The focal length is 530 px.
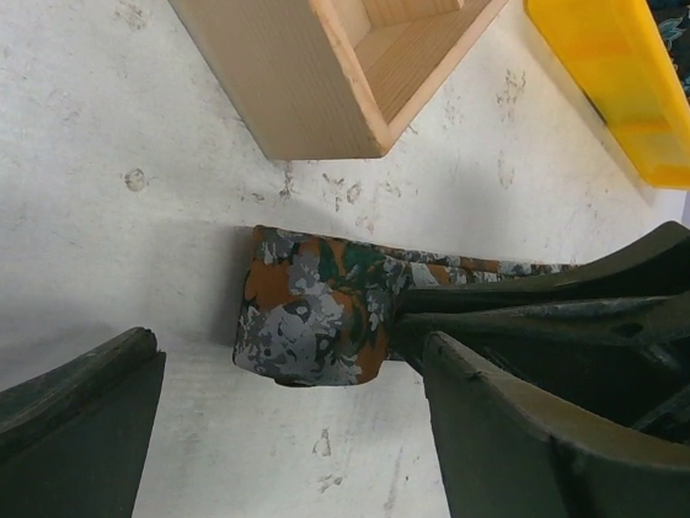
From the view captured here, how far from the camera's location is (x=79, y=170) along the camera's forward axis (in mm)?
144

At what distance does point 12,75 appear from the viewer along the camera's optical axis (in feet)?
0.423

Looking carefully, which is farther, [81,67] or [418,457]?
[418,457]

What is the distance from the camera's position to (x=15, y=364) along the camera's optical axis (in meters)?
0.136

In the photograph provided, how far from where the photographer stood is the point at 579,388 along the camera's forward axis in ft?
0.618

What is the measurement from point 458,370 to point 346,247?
2.78 inches

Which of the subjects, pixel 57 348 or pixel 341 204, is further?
pixel 341 204

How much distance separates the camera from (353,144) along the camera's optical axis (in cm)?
16.1

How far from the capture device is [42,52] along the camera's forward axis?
0.439 feet

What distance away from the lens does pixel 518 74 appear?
0.331 metres

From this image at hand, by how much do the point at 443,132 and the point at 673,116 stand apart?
20.5 centimetres

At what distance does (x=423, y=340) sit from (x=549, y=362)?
0.043 meters

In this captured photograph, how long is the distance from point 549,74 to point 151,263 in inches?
11.92

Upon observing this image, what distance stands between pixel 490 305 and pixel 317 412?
8.6cm

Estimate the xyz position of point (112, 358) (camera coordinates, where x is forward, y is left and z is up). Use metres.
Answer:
(0.111, 0.051, -0.022)

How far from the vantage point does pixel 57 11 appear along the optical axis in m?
0.135

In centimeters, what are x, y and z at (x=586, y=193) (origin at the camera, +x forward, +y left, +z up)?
(44.2, -19.2, 5.2)

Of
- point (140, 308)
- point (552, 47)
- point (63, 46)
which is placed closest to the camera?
point (63, 46)

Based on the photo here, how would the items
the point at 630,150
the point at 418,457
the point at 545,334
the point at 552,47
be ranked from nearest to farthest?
the point at 545,334
the point at 418,457
the point at 552,47
the point at 630,150

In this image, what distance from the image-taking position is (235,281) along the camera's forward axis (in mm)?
189

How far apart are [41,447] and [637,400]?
17.9 cm

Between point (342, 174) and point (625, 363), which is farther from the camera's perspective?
point (342, 174)

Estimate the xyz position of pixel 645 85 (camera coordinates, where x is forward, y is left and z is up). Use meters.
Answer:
(0.364, -0.195, 0.113)
